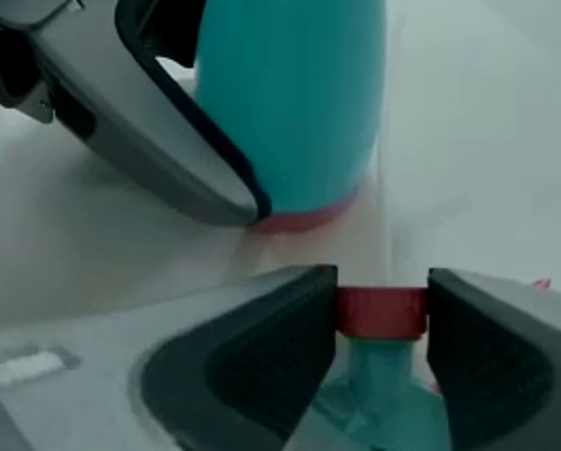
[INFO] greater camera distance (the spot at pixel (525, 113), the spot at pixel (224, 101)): The spot at pixel (525, 113)
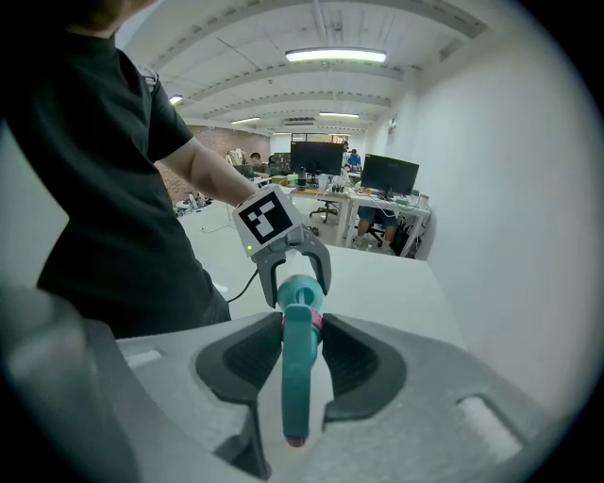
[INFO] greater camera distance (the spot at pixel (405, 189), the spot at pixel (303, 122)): The spot at pixel (303, 122)
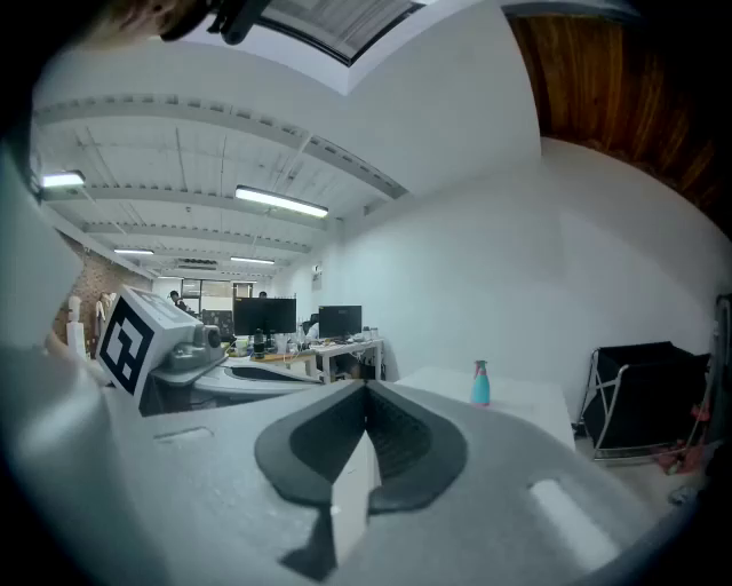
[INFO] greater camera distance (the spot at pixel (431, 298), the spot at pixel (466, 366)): The spot at pixel (431, 298)
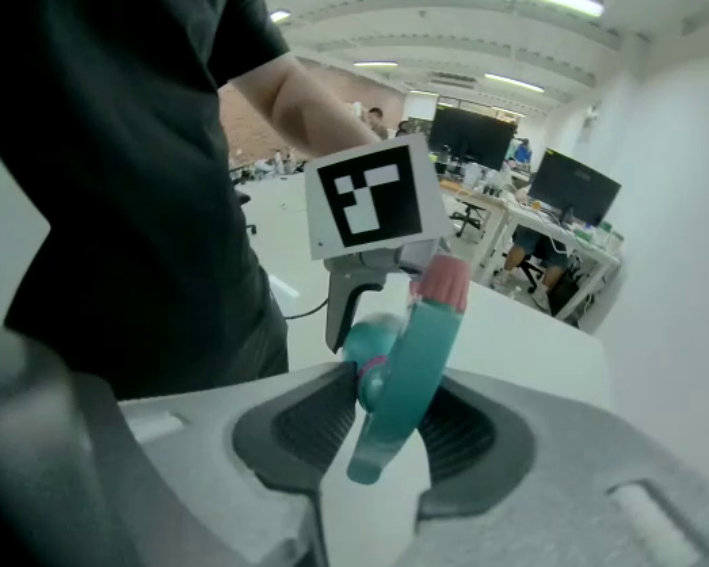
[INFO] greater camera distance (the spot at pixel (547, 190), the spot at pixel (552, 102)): The spot at pixel (552, 102)
